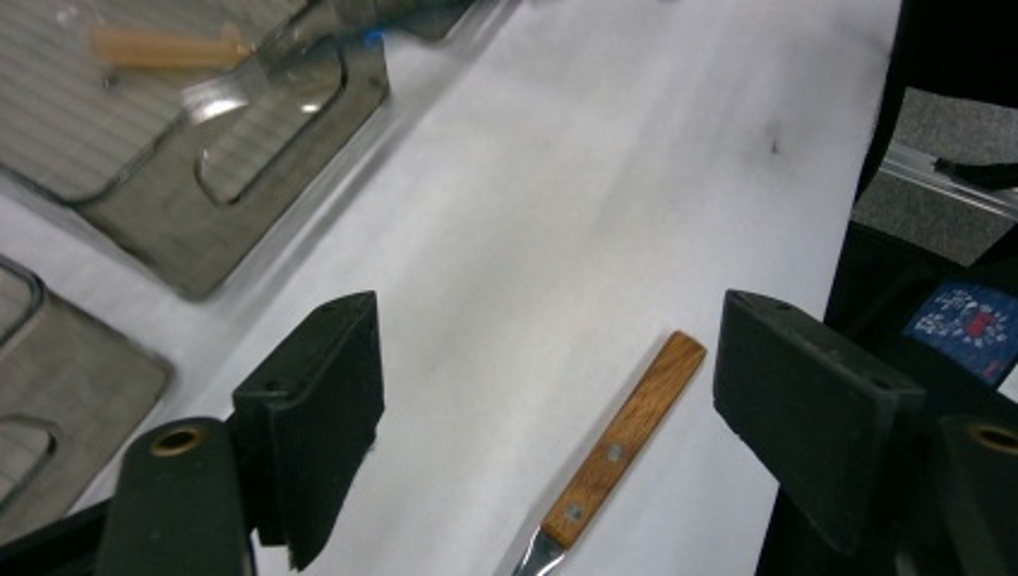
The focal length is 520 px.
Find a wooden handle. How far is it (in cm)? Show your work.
Pixel: (680, 356)
Opposite edges: (554, 538), (692, 339)
Size in the image = √((692 - 554)² + (538 - 339)²) = 242 px
Actual size ≈ 9.6 cm
Distance = focal length × actual size / size in the image = 520 × 9.6 / 242 = 20.6 cm
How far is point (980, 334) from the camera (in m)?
0.252
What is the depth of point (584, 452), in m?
0.206
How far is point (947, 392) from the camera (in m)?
0.241
